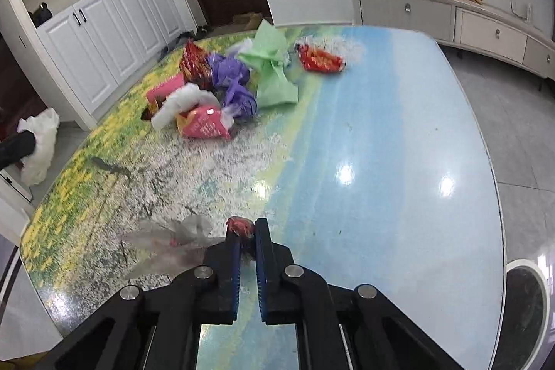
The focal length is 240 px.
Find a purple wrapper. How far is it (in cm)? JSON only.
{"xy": [238, 96], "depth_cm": 23.0}
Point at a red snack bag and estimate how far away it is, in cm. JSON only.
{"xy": [315, 59], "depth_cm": 27.4}
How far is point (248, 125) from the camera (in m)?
0.246
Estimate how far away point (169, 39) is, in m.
2.097
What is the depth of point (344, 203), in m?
0.159
